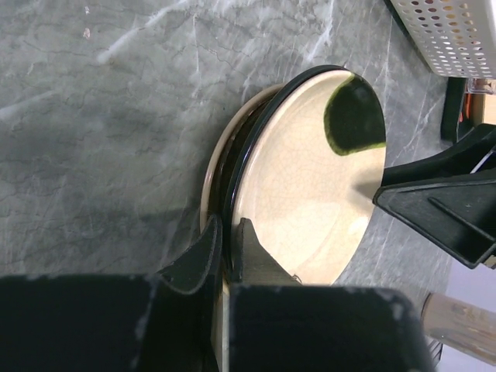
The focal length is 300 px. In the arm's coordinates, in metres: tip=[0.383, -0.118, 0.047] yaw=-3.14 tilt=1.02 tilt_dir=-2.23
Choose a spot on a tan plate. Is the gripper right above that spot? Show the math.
Tan plate: at (315, 162)
Going straight down, the gripper lands at: (194, 212)
Gap right in the picture ≈ 0.074 m
Gap up in the picture ≈ 0.027 m
Picture right, in the arm's axes = (cos(yaw), sin(yaw)) = (cos(-3.14), sin(-3.14)) = (-1.000, -0.002)
Picture up, in the arm's axes = (-sin(yaw), cos(yaw)) = (0.002, -1.000)
Move = gap right × picture right + gap up × picture up = 0.074 × (-1.000, -0.002) + 0.027 × (0.002, -1.000) = (-0.074, -0.027) m
Goal = tip + move = (0.383, -0.118) + (-0.074, -0.027) = (0.309, -0.145) m
Distance to move = √((-0.074)² + (-0.027)²) = 0.079 m
Lined up (within 0.02 m)? 0.079 ≥ 0.02, so no
